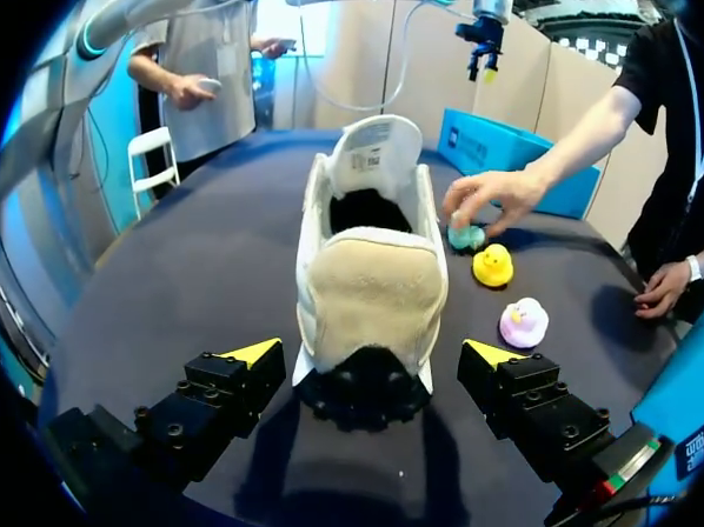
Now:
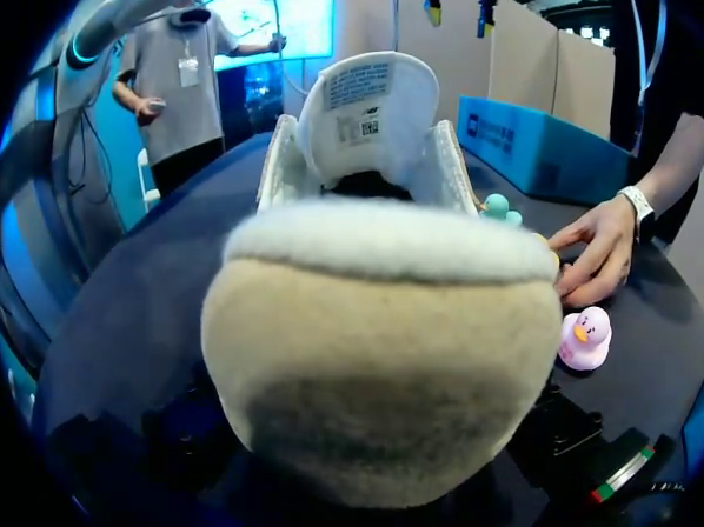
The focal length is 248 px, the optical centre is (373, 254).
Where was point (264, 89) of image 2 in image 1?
[256, 85]
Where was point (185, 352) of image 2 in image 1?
[211, 325]
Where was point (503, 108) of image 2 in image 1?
[480, 126]
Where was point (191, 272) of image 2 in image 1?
[208, 261]
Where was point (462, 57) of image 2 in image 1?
[452, 64]
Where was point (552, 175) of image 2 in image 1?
hidden
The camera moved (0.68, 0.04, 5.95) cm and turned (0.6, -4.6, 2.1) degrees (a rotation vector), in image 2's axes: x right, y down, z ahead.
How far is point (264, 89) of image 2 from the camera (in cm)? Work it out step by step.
Same point in image 1: (256, 85)
Lens distortion: too large to triangulate
Depth by eye ~ 159.5 cm
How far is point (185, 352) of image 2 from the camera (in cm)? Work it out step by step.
Same point in image 1: (211, 325)
Lens distortion: too large to triangulate
Depth by eye ~ 12.3 cm
